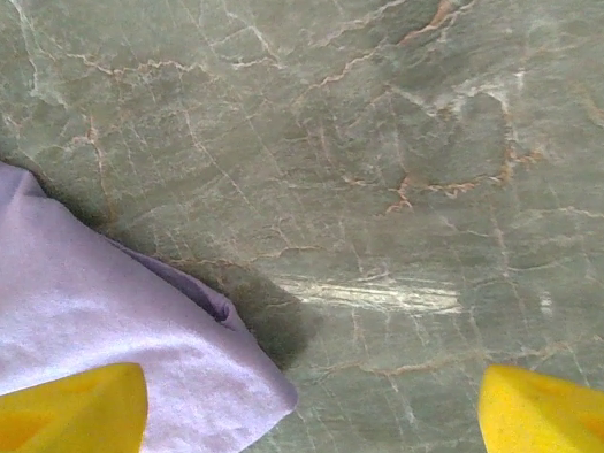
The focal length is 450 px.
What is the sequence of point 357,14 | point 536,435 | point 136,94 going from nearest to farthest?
point 536,435, point 357,14, point 136,94

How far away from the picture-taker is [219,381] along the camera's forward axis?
0.526ft

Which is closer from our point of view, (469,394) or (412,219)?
(412,219)

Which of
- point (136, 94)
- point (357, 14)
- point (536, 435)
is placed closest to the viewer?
point (536, 435)

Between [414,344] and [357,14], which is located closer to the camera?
[357,14]

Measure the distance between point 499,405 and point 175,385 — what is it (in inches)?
4.75

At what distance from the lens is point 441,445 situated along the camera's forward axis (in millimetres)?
177

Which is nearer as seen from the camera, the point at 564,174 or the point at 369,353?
the point at 564,174

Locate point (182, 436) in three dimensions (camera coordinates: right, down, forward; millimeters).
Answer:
(-47, 82, 177)

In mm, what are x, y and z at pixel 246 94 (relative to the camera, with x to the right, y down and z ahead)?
(-17, -41, 139)

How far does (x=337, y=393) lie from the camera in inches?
7.03

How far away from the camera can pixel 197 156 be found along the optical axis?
15.2 cm

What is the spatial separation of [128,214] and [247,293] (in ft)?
0.174

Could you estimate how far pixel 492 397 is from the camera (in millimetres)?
88

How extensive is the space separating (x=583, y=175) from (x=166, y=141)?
0.130m

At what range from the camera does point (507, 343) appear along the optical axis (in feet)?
0.500

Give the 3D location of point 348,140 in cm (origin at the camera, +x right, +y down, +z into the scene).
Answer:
(1.4, -2.6, 13.8)

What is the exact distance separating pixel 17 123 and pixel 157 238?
0.064 metres

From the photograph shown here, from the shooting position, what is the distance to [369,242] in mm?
149

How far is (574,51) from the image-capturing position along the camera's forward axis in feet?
0.374

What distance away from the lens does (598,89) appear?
11.6cm

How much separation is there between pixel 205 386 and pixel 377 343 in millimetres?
64

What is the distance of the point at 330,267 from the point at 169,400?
8.0cm
